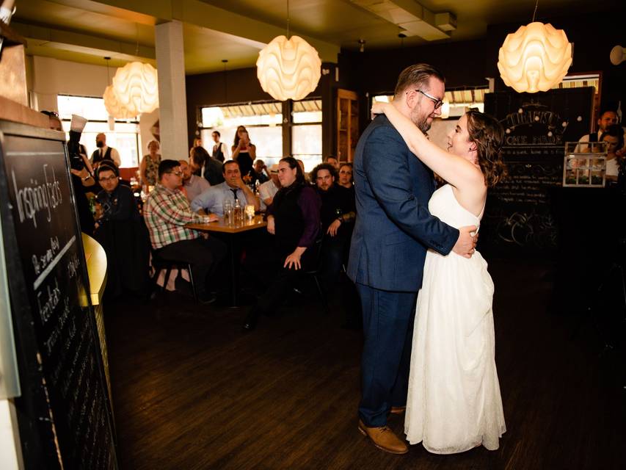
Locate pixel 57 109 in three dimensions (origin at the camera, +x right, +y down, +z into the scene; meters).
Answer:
(-5.34, -2.63, 10.43)

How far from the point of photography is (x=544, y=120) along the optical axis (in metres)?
6.20

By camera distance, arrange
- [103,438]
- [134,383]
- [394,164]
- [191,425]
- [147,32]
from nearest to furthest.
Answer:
[103,438] < [394,164] < [191,425] < [134,383] < [147,32]

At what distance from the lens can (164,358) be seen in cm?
330

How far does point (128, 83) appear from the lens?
20.9 feet

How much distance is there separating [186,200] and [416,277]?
3.10 meters

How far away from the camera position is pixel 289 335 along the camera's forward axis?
372cm

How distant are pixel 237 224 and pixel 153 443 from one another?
7.70 feet

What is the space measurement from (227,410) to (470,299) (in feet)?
4.59

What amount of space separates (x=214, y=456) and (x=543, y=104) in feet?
19.0

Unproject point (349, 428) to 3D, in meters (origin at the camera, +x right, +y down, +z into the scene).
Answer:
(0.18, 0.96, 2.46)

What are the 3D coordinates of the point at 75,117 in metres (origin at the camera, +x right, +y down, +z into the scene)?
(-0.96, -0.47, 2.02)

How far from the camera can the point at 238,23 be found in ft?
23.4

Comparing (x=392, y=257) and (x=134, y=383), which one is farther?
(x=134, y=383)

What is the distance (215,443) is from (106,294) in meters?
2.57

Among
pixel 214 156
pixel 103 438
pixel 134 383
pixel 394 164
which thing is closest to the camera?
pixel 103 438

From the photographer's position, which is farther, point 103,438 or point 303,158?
point 303,158

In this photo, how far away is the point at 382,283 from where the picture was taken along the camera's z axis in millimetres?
2145

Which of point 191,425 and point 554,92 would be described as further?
point 554,92

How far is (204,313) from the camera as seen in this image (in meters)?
4.26

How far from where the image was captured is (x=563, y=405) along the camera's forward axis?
8.77ft

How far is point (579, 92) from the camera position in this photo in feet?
19.8

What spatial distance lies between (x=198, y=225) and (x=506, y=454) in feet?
10.2
